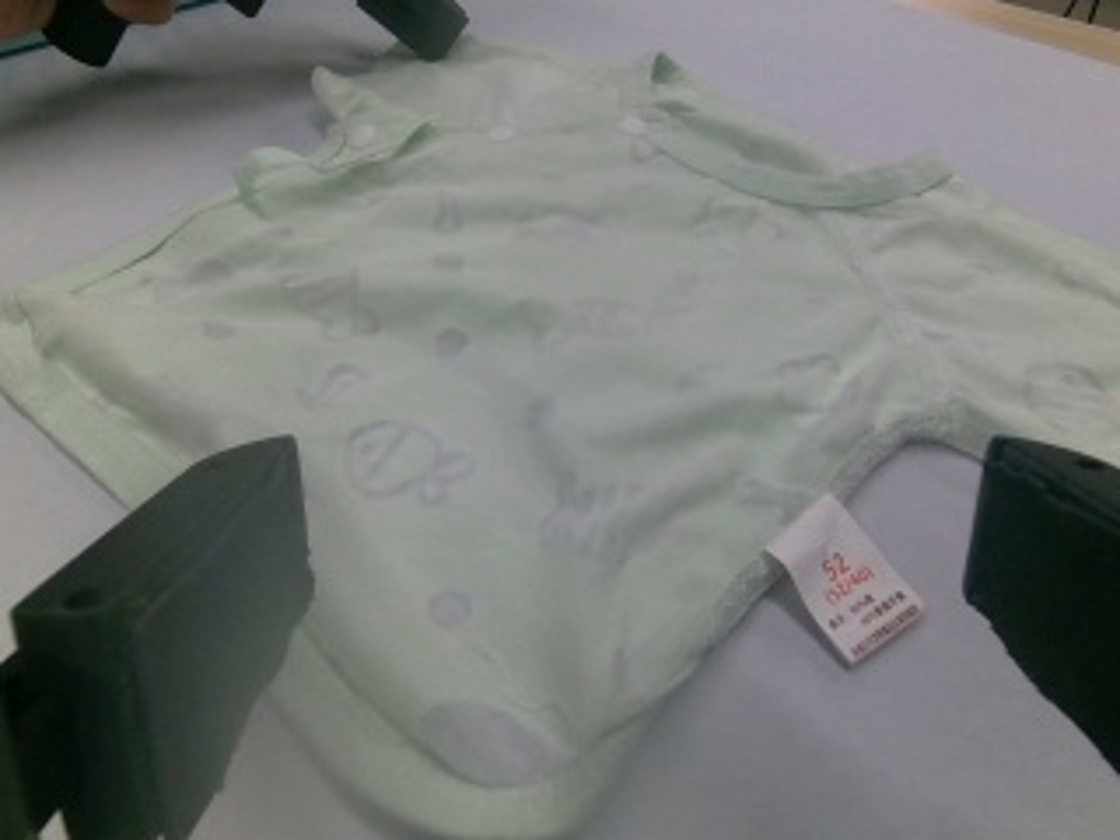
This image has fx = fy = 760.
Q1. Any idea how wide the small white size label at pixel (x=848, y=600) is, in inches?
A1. 1.1 in.

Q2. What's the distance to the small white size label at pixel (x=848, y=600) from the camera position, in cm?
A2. 14.3 cm.

